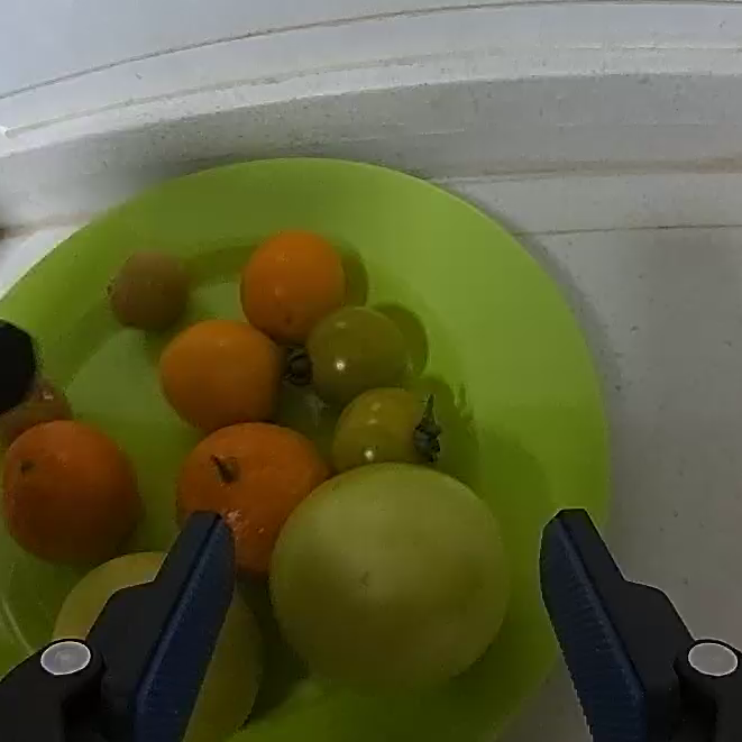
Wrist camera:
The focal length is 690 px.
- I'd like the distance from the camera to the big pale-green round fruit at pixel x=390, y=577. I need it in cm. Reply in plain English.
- The range from the camera to the big pale-green round fruit at pixel x=390, y=577 is 11.8cm.
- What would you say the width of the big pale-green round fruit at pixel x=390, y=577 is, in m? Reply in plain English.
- Measured across, the big pale-green round fruit at pixel x=390, y=577 comes to 0.047m.
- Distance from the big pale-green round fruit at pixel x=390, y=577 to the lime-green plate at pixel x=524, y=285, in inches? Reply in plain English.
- The big pale-green round fruit at pixel x=390, y=577 lies at a distance from the lime-green plate at pixel x=524, y=285 of about 4.1in.
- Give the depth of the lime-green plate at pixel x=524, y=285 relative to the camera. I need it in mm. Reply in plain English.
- Along the camera's viewing axis, the lime-green plate at pixel x=524, y=285 is 194mm out.
